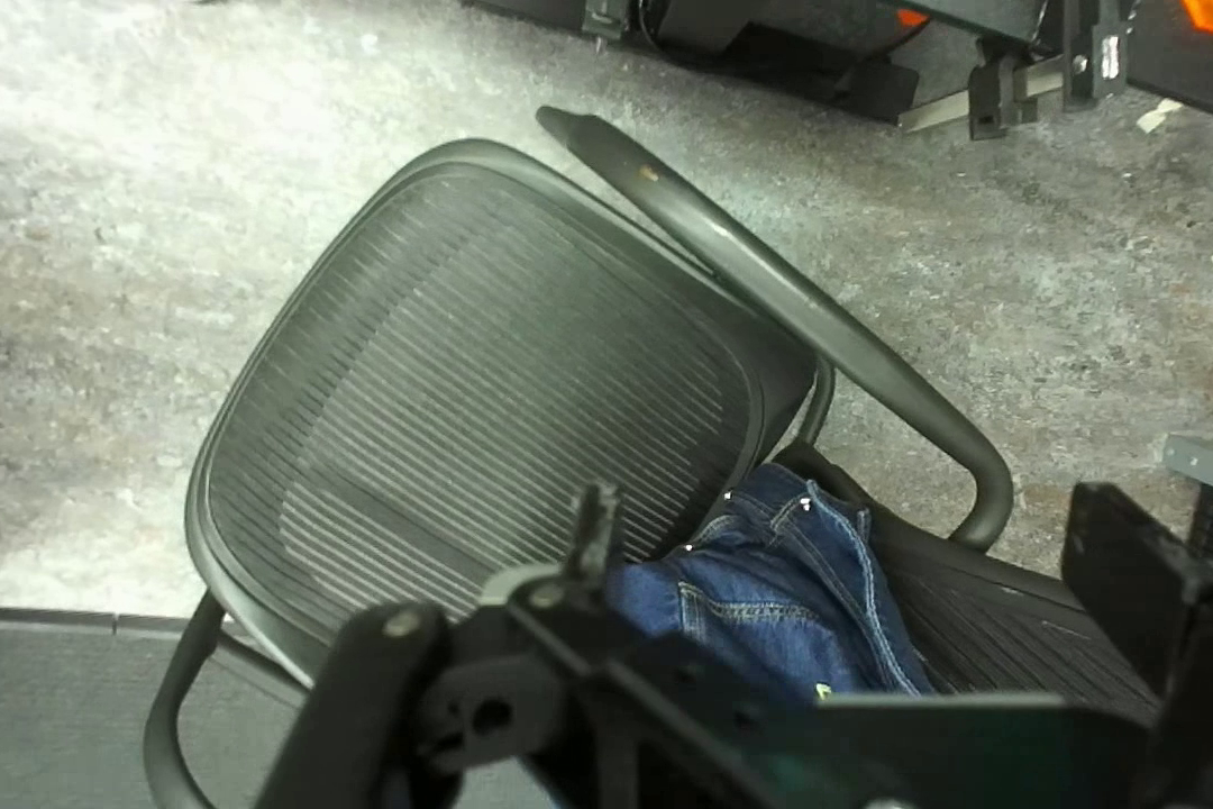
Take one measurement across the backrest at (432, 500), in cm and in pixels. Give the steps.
Real size ≈ 48.4 cm
Edges: (305, 669), (639, 230)
Apparent size = sqrt((639 - 305)^2 + (669 - 230)^2) = 552 px
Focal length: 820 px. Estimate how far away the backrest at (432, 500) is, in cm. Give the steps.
Depth = focal length * real size / apparent size = 820 * 48.4 / 552 = 71.9 cm
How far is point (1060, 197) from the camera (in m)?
1.165
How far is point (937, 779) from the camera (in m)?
0.083
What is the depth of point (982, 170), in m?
1.147
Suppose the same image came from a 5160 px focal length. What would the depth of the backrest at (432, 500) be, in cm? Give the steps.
Depth = focal length * real size / apparent size = 5160 * 48.4 / 552 = 452.4 cm
